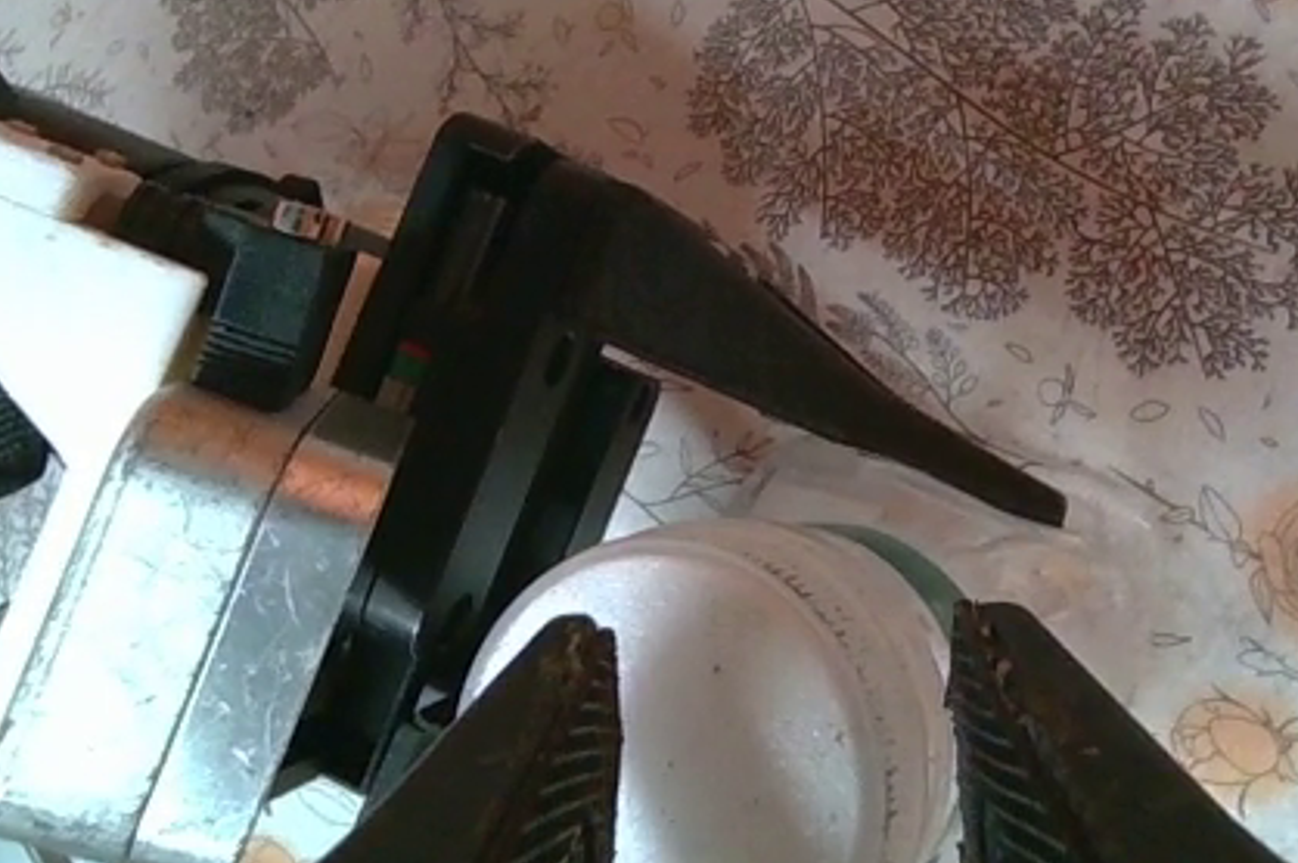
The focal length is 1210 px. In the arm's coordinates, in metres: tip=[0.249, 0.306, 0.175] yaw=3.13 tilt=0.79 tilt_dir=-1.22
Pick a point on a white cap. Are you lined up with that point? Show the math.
White cap: pixel (728, 687)
Going straight down, the gripper lands at: (806, 663)
Error right in the image ≈ -0.007 m
Error up in the image ≈ -0.002 m
Image right, in the arm's axes = (cos(yaw), sin(yaw)) = (cos(3.13), sin(3.13)) = (-1.000, 0.012)
Image up, in the arm's axes = (-sin(yaw), cos(yaw)) = (-0.012, -1.000)
Move = error right × image right + error up × image up = -0.007 × (-1.000, 0.012) + (-0.002) × (-0.012, -1.000) = (0.007, 0.002) m
New position = tip + move = (0.249, 0.306) + (0.007, 0.002) = (0.256, 0.308) m
Length of the move = √(0.007² + 0.002²) = 0.007 m
Lined up (within 0.02 m)? 0.007 < 0.02, so yes
